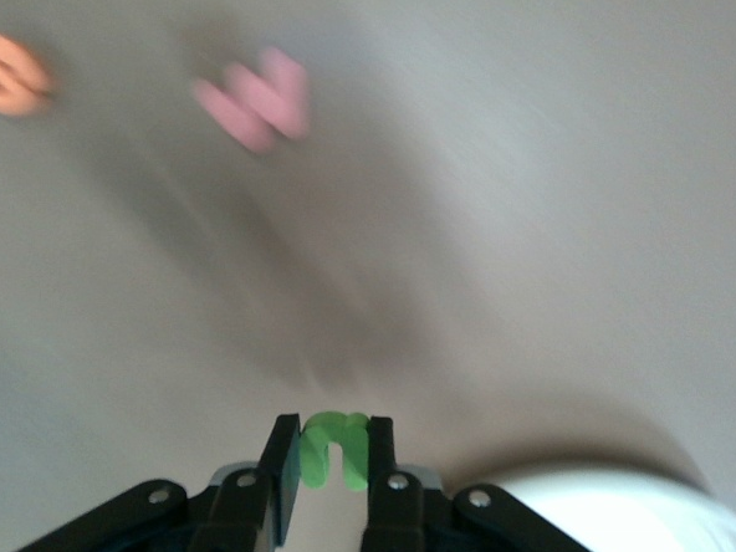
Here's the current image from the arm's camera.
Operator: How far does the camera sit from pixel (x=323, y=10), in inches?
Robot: 6.6 inches from the camera.
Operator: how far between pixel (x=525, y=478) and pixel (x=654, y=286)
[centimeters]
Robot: I'd say 10.0 centimeters.
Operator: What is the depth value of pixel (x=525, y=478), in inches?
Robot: I'd say 8.5 inches.
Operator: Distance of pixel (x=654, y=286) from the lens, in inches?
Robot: 7.8 inches.
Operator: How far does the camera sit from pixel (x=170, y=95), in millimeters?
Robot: Around 176 millimeters.
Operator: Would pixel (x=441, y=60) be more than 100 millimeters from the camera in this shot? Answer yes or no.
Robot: Yes
